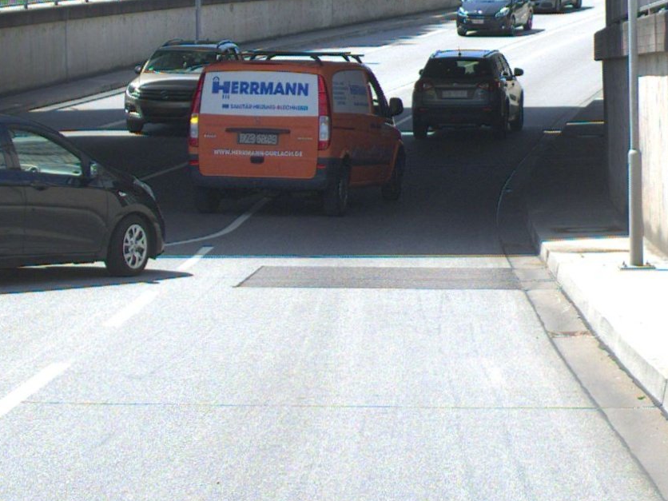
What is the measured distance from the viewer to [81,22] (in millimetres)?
64805

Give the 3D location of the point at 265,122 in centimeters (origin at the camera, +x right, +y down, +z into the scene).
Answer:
(-82, -152, 3280)

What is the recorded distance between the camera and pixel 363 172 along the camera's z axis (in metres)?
33.5

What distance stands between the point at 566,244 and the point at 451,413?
12763 millimetres

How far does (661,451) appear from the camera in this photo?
12.8 metres

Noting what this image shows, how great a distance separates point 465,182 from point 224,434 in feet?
87.2

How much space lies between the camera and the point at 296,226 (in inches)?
1234

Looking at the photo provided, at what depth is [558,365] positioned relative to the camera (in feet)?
56.1

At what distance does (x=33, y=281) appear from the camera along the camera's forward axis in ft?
77.4

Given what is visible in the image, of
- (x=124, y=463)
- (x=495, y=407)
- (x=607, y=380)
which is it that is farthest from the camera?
(x=607, y=380)

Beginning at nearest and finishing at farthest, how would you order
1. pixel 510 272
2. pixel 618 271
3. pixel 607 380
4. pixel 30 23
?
pixel 607 380
pixel 618 271
pixel 510 272
pixel 30 23

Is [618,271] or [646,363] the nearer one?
[646,363]

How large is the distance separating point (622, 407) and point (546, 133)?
118ft

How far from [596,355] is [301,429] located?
4.66 metres

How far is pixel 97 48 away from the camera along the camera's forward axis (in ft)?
217

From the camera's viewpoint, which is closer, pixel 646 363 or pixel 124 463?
pixel 124 463

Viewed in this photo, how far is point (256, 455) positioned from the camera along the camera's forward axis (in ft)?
41.8

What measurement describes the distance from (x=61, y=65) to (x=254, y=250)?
36409 mm

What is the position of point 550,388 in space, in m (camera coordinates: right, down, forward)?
(1.24, 0.78, 15.62)

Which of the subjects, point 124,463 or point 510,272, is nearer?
point 124,463

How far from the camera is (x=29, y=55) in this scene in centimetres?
6120

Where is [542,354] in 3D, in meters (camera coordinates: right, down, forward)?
(1.37, 0.68, 17.89)

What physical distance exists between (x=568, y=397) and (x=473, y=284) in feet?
27.8
